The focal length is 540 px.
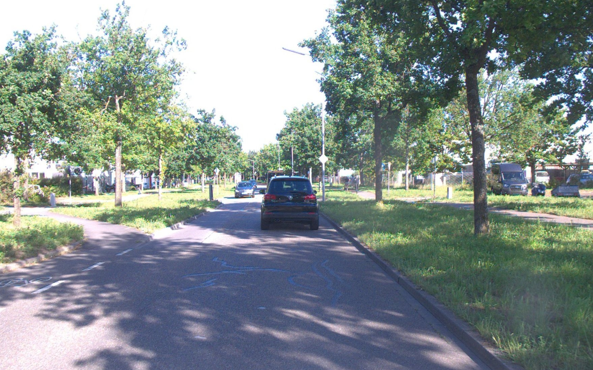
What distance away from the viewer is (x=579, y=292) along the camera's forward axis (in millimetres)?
6170

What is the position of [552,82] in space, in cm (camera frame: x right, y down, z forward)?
(1034, -398, 2184)

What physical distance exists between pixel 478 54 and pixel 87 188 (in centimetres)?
6050

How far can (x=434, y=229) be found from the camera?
1345 cm

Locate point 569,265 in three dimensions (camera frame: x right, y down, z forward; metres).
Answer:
(3.86, 1.09, 7.65)

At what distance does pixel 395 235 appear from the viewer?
41.3 ft

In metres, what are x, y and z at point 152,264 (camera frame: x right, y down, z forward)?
(-2.74, 1.44, 10.36)

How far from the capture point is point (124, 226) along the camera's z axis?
18.4 metres

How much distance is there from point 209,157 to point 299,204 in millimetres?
45914

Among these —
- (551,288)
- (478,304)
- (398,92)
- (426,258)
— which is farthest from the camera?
(398,92)

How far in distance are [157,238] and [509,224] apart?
946cm

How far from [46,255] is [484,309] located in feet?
32.0

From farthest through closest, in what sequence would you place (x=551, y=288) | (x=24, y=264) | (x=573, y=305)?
(x=24, y=264) → (x=551, y=288) → (x=573, y=305)

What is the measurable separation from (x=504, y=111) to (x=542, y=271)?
23762 millimetres

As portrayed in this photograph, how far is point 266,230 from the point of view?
1679 cm

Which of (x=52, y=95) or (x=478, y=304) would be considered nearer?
(x=478, y=304)

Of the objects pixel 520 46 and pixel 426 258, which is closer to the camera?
pixel 426 258

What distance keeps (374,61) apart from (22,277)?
1549 centimetres

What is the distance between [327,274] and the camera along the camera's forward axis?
901 cm

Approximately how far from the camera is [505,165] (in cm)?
4503

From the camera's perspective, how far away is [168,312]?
6401mm

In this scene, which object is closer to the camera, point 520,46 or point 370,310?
point 370,310

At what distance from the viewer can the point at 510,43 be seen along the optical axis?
12.2 metres
